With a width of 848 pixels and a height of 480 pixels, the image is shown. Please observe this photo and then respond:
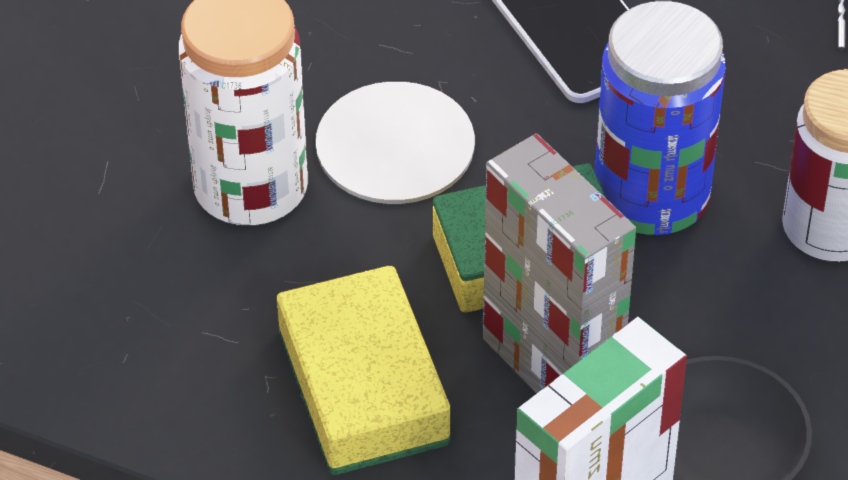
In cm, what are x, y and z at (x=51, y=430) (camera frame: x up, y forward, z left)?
(-11.3, 161.1, 22.1)

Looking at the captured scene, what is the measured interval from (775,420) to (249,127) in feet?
1.181

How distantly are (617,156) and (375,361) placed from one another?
0.201m

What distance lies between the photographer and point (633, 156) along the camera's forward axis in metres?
1.647

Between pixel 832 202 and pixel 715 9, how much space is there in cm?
23.7

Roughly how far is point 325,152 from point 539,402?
37.4 cm

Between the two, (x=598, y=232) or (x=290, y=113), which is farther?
(x=290, y=113)

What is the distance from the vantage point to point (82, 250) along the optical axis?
170.0 centimetres

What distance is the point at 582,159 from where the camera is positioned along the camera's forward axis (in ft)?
5.730

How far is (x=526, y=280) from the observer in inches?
61.41

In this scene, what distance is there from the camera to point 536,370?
1609mm

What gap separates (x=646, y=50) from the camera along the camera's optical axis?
1.610 m

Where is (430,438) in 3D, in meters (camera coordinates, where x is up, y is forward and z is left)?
(-0.116, 1.591, -0.004)

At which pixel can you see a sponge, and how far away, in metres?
(363, 370), 1.591 metres

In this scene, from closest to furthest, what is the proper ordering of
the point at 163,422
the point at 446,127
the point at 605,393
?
the point at 605,393, the point at 163,422, the point at 446,127

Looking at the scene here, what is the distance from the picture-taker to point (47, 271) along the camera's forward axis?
1689 mm

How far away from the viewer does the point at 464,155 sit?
5.721ft

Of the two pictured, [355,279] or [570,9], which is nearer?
[355,279]
